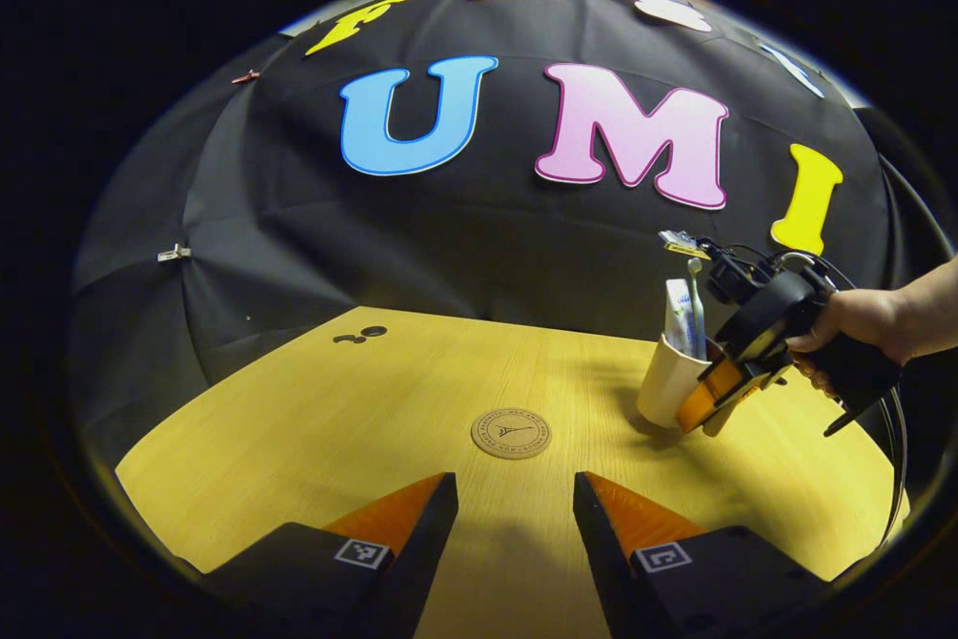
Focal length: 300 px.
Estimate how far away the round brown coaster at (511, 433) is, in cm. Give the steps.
True size: about 8.5 cm
Opposite edges: (471, 434), (551, 434)
Apparent size = 551 - 471 = 80 px
Distance from the camera = focal length * true size / apparent size = 300 * 8.5 / 80 = 31.9 cm
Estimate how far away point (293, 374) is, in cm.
36.6
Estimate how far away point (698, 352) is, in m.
0.269
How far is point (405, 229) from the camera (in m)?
0.524
